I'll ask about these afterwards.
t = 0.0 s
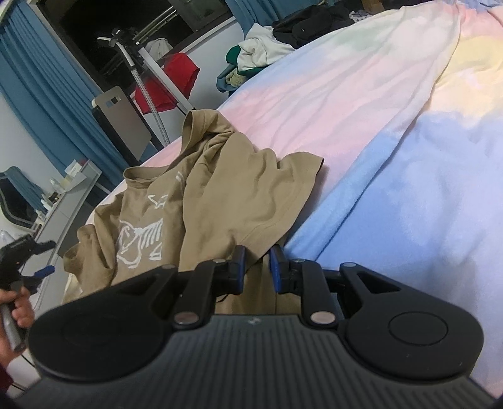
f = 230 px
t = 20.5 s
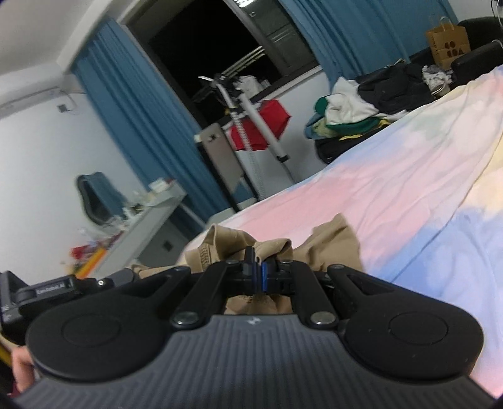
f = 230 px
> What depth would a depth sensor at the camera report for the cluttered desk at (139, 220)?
145.3 cm.
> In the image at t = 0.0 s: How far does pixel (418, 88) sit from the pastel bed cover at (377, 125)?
8.5 cm.
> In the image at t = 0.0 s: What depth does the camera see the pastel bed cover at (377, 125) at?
21.0 cm.
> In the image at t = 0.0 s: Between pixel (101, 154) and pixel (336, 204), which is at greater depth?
Pixel (101, 154).
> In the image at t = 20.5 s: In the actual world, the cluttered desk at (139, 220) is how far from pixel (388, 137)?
150.8 cm.
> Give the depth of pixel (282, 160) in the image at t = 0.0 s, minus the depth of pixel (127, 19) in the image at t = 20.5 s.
-121.4 cm.
